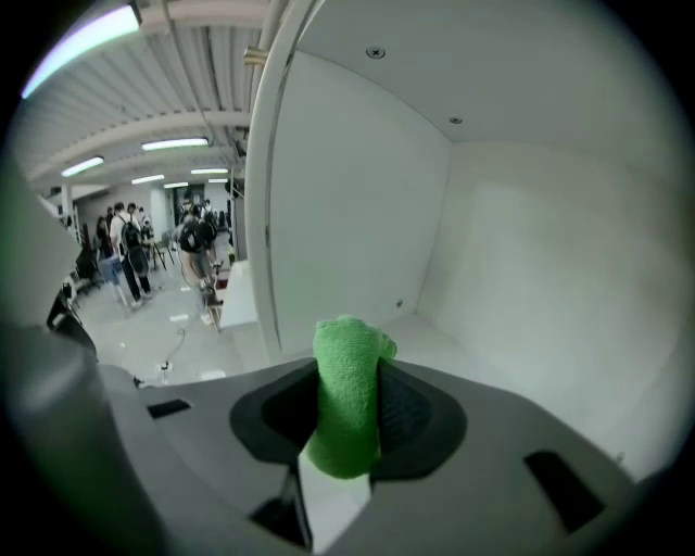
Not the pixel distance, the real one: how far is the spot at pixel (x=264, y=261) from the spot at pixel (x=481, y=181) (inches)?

Straight line: 11.1 in.

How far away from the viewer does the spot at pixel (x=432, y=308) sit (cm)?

It's roughly 26.2 cm from the lens.

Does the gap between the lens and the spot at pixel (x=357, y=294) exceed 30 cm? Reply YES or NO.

NO

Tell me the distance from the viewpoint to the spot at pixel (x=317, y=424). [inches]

Estimated at 3.0 in.

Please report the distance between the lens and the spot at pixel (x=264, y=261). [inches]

Looks like 5.1 in.

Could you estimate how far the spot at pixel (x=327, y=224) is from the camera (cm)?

14.6 cm, roughly.

